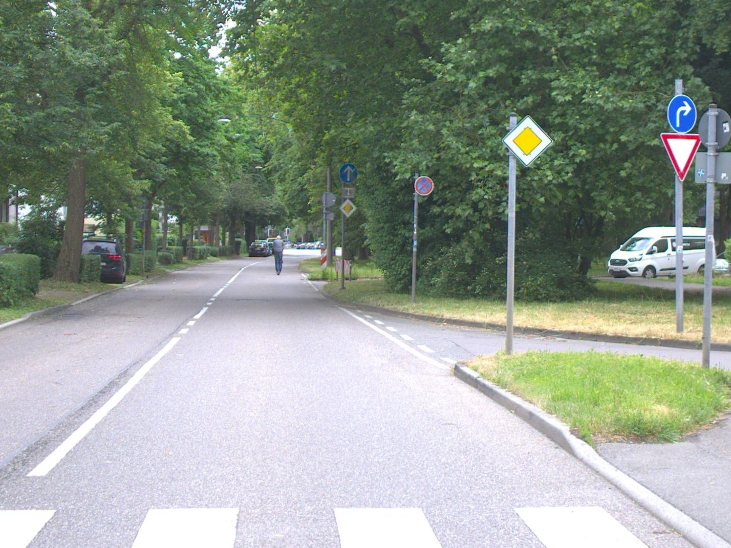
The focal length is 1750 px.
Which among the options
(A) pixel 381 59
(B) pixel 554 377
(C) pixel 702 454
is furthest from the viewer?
(A) pixel 381 59

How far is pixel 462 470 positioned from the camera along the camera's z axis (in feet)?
38.2

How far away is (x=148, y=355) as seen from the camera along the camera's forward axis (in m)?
23.0

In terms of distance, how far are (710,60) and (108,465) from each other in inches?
1389

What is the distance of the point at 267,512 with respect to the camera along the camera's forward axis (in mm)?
9938

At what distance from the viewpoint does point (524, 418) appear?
1487cm

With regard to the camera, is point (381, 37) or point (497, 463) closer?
point (497, 463)

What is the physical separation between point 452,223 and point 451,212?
1.00 m

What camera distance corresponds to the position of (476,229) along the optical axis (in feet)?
143

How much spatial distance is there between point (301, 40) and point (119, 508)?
41.5 metres

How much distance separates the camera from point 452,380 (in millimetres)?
19196

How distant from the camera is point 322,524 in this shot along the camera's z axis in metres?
9.46

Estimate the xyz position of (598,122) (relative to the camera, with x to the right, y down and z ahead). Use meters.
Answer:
(5.07, -3.27, 38.11)

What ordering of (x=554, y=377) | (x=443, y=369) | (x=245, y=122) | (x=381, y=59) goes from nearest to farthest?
(x=554, y=377) < (x=443, y=369) < (x=381, y=59) < (x=245, y=122)

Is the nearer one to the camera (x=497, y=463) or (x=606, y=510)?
(x=606, y=510)

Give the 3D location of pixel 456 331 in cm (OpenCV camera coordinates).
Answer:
(153, 96, 2954)

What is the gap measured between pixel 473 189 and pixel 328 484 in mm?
29461

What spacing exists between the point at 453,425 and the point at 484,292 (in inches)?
1051

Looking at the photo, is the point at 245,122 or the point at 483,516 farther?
the point at 245,122

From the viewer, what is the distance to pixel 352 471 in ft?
37.9

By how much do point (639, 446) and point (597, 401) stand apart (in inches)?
67.3

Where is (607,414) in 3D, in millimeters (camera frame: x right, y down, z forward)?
(1857, 1071, 13469)

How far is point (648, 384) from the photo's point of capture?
15682 millimetres
